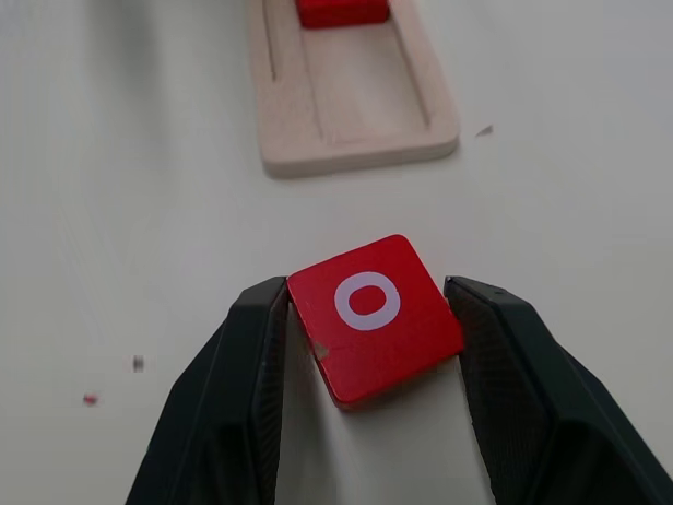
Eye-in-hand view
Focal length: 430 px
Q: Which is further off, pixel [396, 250] or the wooden tray at pixel [355, 108]?
A: wooden tray at pixel [355, 108]
Q: Pixel [352, 384] vs pixel [166, 35], which is nearer the lens?
A: pixel [352, 384]
Q: What distance separates pixel [448, 328] from the camera (m)? Leave out the unit.
A: 0.095
